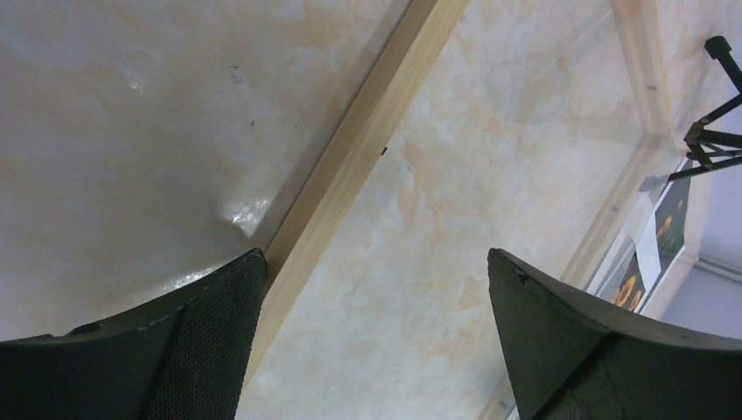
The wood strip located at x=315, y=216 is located 3.2 centimeters from the end effector's fingertips.
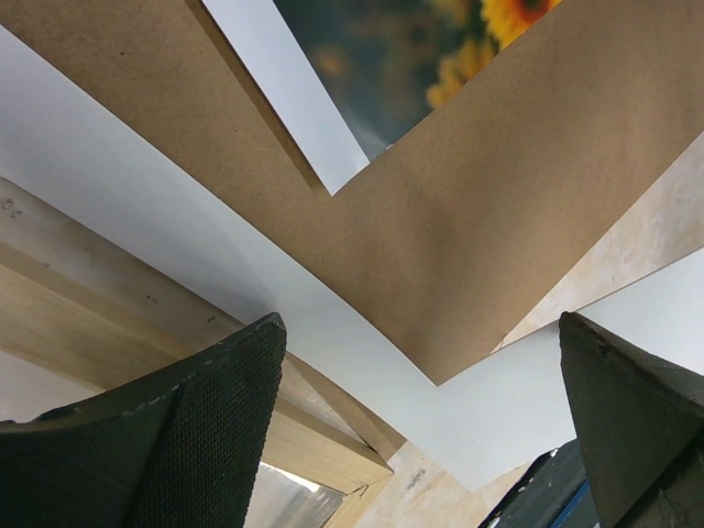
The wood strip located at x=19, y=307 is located 10.0 centimeters from the end effector's fingertips.
